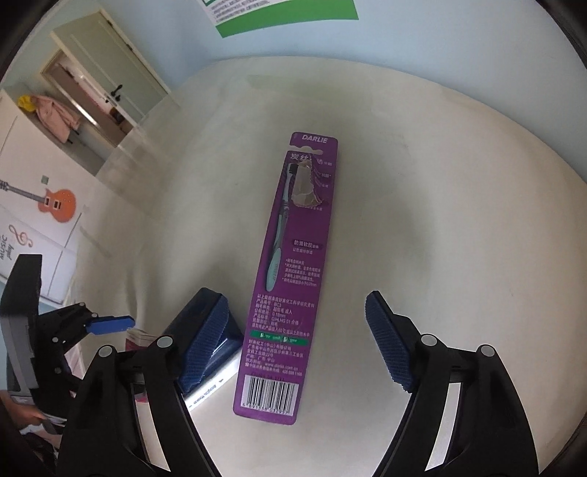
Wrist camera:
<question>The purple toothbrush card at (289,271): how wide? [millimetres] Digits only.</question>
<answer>42</answer>
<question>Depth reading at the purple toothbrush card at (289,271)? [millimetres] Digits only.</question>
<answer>144</answer>
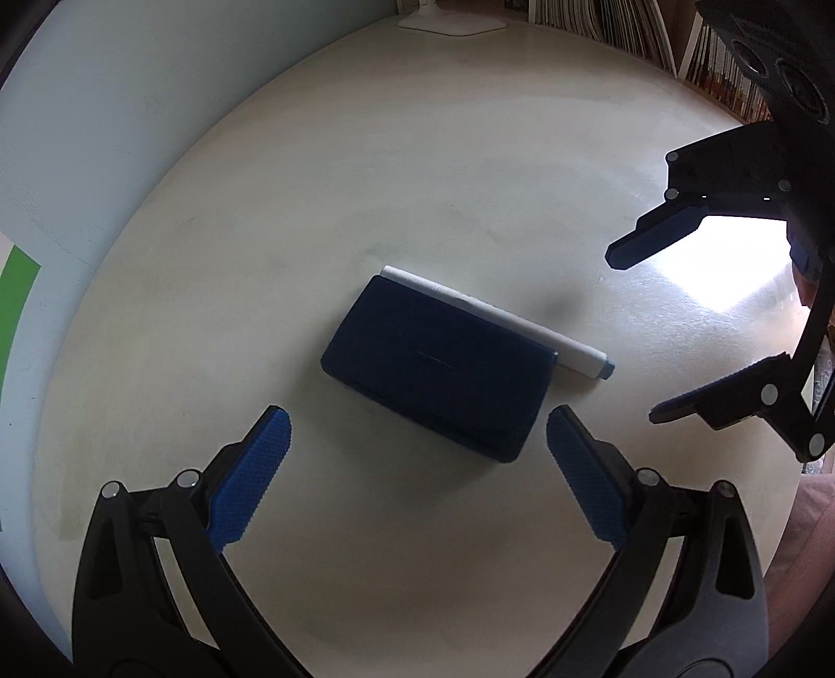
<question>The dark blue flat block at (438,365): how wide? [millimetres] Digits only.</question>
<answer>48</answer>
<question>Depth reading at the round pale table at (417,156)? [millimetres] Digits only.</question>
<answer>200</answer>
